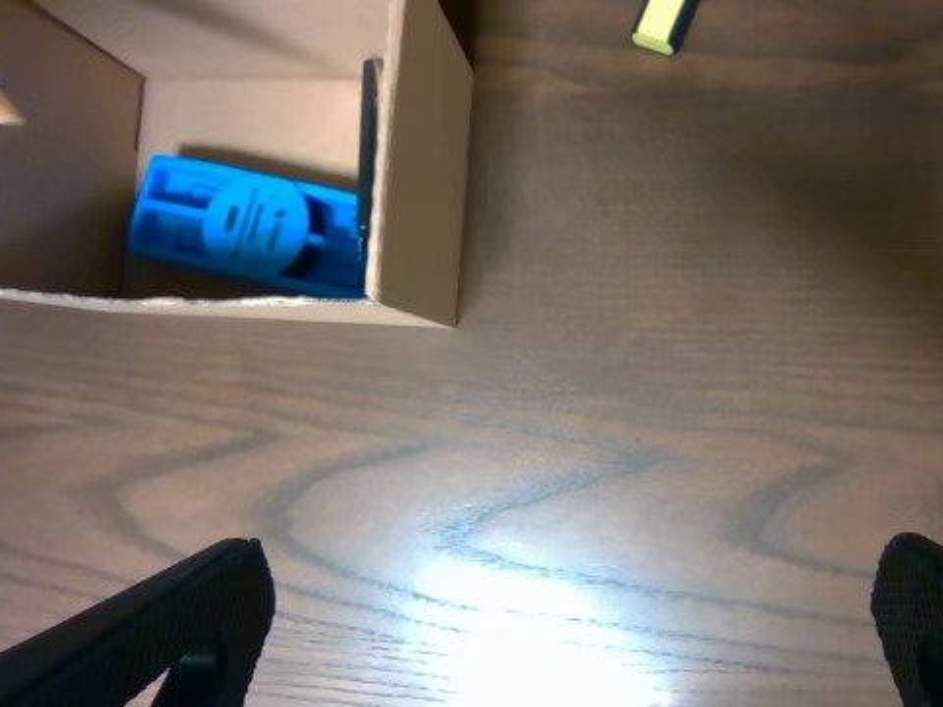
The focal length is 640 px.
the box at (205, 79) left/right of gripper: left
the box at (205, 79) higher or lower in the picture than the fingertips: higher
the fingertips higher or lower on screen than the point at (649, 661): higher
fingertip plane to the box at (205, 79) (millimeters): 301
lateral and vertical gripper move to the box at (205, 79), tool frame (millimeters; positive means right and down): (-199, -63)
